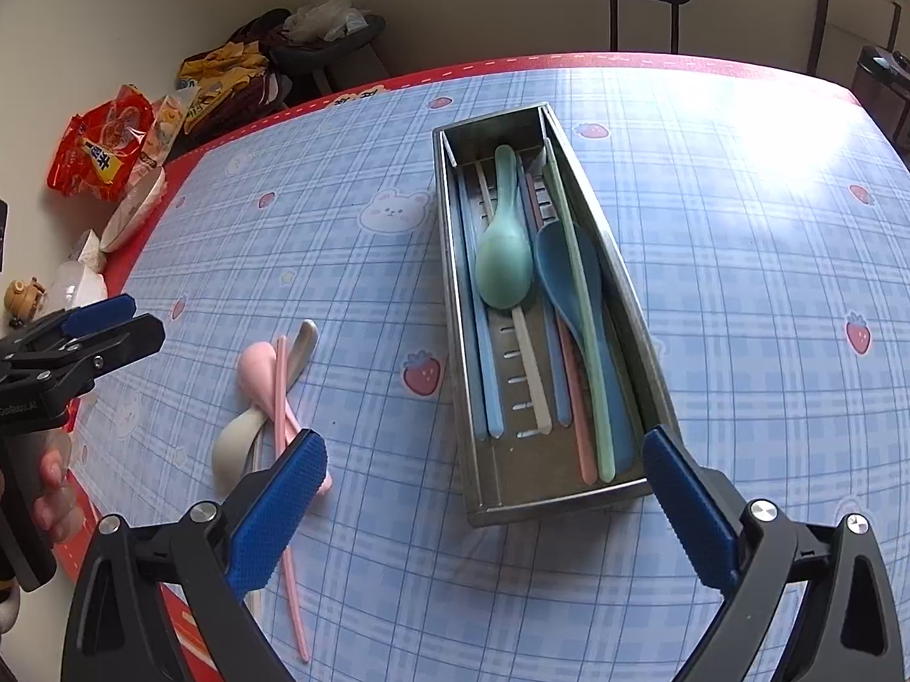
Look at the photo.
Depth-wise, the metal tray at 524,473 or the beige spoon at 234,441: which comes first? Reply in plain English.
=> Checking the metal tray at 524,473 against the beige spoon at 234,441, the one with less depth is the metal tray.
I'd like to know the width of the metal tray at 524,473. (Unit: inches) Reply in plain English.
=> The true width of the metal tray at 524,473 is 3.8 in.
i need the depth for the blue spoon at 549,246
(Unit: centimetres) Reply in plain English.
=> The depth of the blue spoon at 549,246 is 23.2 cm.
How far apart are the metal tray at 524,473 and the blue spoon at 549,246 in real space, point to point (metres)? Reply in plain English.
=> The Euclidean distance from the metal tray at 524,473 to the blue spoon at 549,246 measures 0.132 m.
